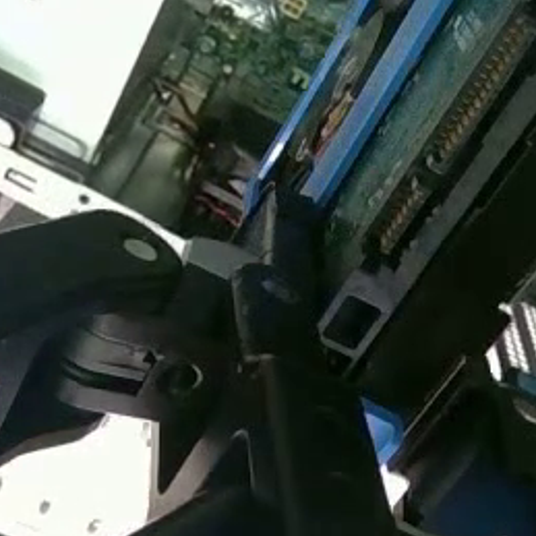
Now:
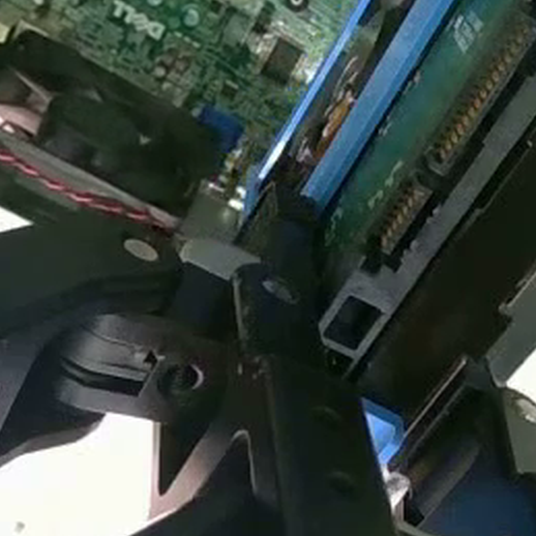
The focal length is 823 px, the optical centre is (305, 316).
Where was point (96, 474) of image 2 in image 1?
hidden
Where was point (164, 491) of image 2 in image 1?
on the gripper
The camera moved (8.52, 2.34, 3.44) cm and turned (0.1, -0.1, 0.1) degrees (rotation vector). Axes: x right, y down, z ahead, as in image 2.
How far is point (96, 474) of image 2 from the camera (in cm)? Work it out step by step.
In image 1: hidden, so can't triangulate
Depth ≈ 58.1 cm
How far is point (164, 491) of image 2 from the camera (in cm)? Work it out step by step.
In image 1: it moves with the camera, so can't triangulate
Depth ≈ 11.0 cm
